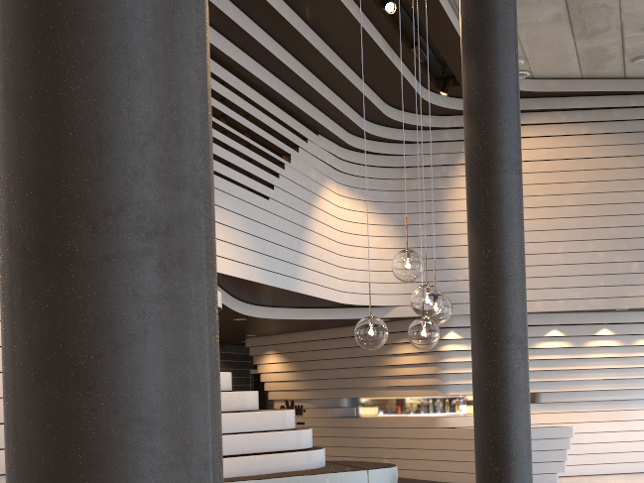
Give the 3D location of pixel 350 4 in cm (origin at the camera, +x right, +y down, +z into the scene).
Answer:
(34, -258, 1021)

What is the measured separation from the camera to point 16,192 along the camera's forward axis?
4.94ft

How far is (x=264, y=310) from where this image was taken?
13087 mm

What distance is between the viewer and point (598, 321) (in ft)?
45.2

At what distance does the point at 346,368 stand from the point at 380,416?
1.06 m

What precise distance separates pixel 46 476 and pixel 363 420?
14309 mm

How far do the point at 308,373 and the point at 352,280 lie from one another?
3.66 metres

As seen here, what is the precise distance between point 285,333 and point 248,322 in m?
2.89

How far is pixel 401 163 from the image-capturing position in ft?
45.7

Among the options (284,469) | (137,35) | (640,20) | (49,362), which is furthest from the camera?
(640,20)

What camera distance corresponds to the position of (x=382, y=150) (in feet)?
45.4

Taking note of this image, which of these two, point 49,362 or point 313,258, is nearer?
point 49,362

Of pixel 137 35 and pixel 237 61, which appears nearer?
pixel 137 35

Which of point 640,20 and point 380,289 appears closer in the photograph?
point 640,20

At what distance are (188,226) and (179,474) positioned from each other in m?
0.42

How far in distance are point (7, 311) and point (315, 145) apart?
11.2m

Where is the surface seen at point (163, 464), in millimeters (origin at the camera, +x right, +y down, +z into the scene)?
(-262, 366, 1422)

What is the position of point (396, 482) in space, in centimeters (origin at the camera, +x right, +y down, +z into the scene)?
(65, 211, 749)

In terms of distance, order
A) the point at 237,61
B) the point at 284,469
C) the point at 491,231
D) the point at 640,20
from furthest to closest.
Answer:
the point at 640,20, the point at 237,61, the point at 284,469, the point at 491,231

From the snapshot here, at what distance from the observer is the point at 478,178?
576cm

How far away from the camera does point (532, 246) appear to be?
1350 centimetres

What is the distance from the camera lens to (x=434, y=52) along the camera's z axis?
1221 centimetres

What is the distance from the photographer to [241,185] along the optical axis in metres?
10.3
